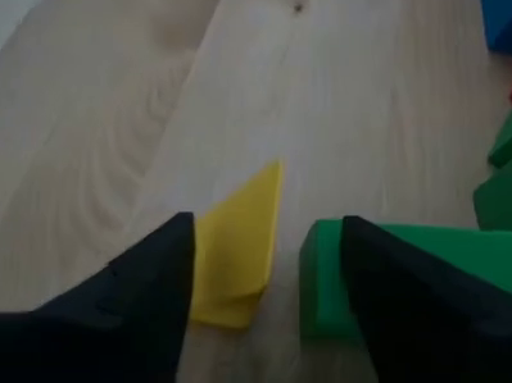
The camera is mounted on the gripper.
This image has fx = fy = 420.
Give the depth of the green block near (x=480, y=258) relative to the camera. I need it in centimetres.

~11.2 centimetres.

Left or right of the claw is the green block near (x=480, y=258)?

Right.

